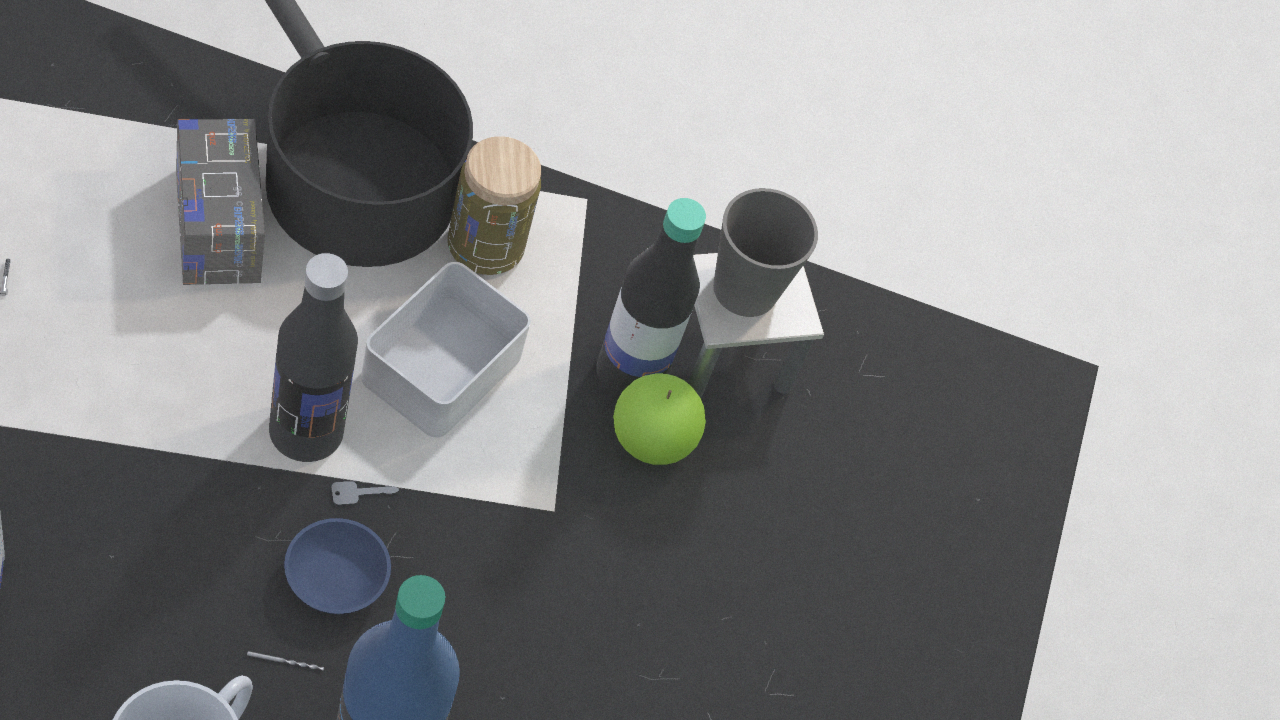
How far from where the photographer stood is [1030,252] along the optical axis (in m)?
3.101

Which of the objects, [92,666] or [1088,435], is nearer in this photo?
[92,666]

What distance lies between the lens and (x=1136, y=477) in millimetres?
2939

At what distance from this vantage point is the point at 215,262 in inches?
73.53

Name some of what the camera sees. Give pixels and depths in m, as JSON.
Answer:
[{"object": "bowl", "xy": [337, 566], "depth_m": 1.778}]

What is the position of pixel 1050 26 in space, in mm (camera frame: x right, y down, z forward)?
(599, -486, 3330)

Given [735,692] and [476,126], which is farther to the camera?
[476,126]

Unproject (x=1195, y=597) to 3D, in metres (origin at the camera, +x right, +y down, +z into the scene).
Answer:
(0.696, 0.298, 2.860)

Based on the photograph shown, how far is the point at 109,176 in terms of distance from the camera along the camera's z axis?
193.2 cm

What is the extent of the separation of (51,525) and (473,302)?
39.2cm

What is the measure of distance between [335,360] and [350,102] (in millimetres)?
369

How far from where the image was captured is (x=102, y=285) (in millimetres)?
1875

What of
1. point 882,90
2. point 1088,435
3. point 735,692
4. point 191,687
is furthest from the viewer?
point 882,90

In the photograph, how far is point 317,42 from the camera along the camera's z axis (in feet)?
6.326

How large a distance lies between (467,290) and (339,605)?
0.301 m

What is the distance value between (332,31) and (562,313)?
125.0cm

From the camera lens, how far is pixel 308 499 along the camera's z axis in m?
1.808

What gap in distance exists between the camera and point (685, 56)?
10.399 feet
